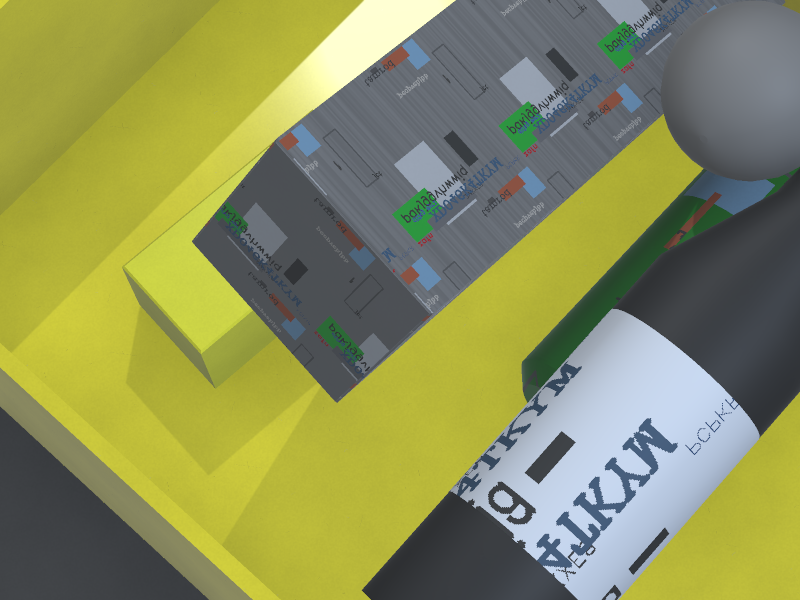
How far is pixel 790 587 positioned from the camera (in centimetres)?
84.0

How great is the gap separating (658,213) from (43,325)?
22.3 centimetres

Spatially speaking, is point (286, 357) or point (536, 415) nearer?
point (536, 415)

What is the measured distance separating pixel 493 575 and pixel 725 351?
9.5cm

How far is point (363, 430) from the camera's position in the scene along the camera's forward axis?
866 mm

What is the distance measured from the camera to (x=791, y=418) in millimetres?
859

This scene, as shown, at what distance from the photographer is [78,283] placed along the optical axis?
2.922 feet

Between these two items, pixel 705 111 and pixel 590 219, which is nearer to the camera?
pixel 705 111

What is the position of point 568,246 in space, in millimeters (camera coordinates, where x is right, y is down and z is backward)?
(60, -19, -885)

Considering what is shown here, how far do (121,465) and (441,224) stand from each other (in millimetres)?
120

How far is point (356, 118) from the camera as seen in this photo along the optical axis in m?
0.746

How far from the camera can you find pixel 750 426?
746mm

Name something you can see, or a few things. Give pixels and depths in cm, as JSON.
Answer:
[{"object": "ball", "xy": [737, 91], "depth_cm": 75.8}]

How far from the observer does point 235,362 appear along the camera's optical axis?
2.847 ft

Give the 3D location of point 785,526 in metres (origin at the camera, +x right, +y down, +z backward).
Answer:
(0.131, 0.077, -0.847)

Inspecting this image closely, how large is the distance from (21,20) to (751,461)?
28.8 centimetres

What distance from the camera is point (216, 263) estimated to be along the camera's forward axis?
0.786m
